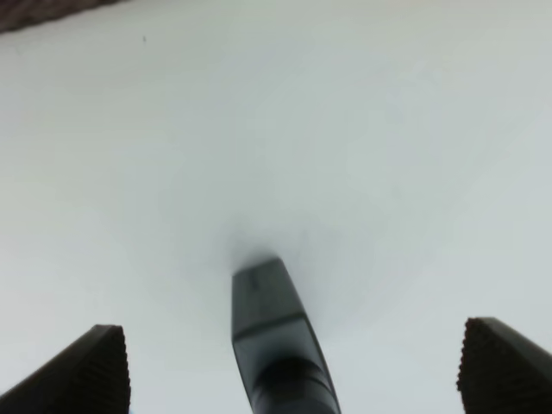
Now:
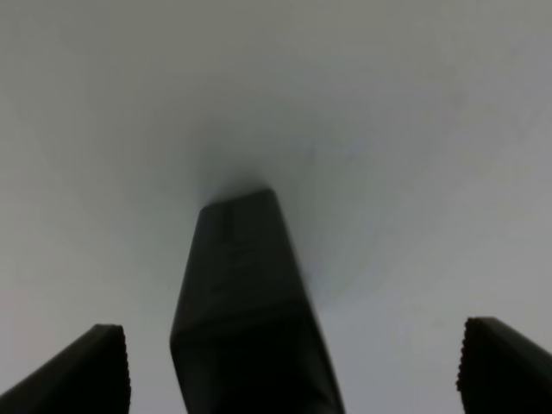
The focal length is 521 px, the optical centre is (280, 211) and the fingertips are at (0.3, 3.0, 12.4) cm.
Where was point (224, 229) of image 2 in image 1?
[250, 286]
